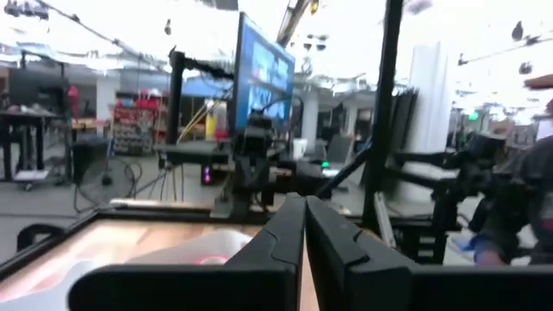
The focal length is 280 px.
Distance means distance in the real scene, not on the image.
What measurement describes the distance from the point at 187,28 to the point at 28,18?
2.222m

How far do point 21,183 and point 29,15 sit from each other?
2.440 meters

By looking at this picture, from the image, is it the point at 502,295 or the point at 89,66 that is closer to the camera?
the point at 502,295

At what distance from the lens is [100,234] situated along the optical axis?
561 millimetres

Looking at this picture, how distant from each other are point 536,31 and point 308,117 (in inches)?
120.26

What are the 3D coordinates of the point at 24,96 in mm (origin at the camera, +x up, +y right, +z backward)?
(786, -3222, -3506)

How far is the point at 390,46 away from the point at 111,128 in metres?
4.433

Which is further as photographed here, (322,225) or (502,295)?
(322,225)

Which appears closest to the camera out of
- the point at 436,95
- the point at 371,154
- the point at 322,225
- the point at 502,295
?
the point at 502,295

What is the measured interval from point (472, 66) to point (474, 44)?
0.988ft

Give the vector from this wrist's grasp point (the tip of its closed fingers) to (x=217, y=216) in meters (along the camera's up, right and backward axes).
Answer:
(-0.120, -0.158, -0.562)

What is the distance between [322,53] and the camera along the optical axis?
429.9cm

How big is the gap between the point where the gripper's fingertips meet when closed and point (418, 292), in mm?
74

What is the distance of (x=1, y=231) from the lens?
2322mm

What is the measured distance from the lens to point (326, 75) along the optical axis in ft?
14.244

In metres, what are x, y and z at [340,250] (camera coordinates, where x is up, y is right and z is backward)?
(-0.022, 0.015, -0.065)

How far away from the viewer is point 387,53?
27.64 inches

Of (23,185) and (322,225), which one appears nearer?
(322,225)

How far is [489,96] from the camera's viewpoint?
3.763 m

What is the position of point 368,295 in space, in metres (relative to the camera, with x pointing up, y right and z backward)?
(-0.024, 0.016, -0.050)

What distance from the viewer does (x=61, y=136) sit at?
3.631 meters

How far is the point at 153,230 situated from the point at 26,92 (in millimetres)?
4281

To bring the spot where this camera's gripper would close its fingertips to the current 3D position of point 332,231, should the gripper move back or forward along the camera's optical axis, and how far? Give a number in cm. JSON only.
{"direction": "back", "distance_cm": 3.5}

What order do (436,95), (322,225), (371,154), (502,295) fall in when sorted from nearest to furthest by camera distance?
(502,295)
(322,225)
(371,154)
(436,95)

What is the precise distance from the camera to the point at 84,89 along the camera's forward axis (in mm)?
4214

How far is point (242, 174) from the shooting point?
0.580 m

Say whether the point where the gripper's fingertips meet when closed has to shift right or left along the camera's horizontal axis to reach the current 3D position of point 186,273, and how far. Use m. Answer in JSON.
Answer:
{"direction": "left", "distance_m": 0.022}
